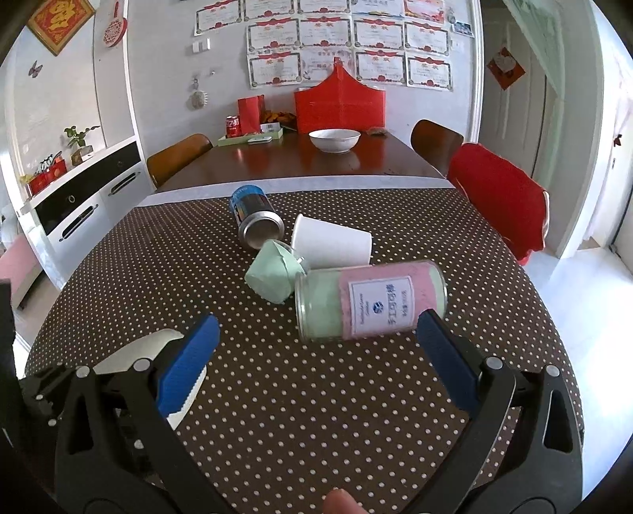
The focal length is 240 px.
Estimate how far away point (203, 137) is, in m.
1.034
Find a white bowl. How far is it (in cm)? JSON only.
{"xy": [330, 140], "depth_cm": 70.5}
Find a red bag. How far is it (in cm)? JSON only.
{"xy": [251, 108], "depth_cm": 101.9}
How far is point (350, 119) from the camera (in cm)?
100.5
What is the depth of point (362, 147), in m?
0.795
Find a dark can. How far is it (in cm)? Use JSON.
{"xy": [258, 220], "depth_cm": 32.2}
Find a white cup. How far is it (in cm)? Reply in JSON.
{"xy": [328, 245], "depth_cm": 27.5}
